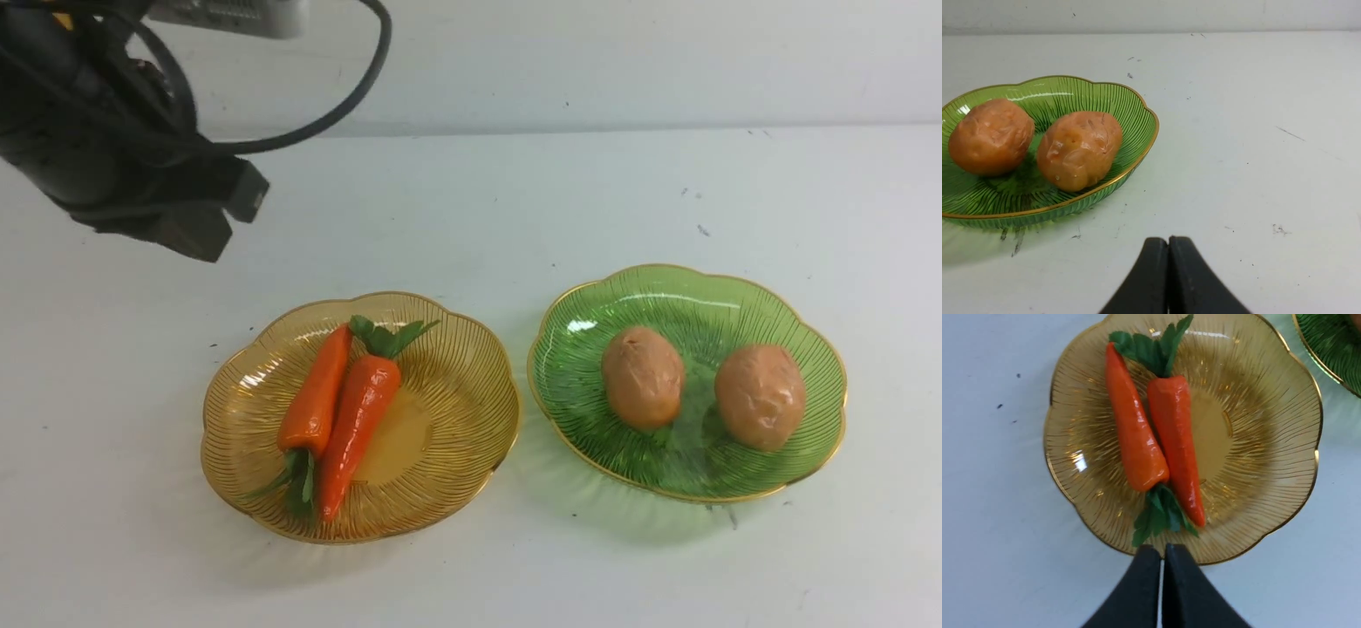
<question>Is the green plate located at (1129, 109) more than 20 centimetres from where the picture was taken?</question>
<answer>yes</answer>
<question>please estimate depth for the point at (984, 59)
(in centimetres)</question>
<answer>65.4 centimetres</answer>
<question>How far is the point at (1224, 16) from me, looking through this camera, in centimetres?</question>
<answer>71.8 centimetres</answer>
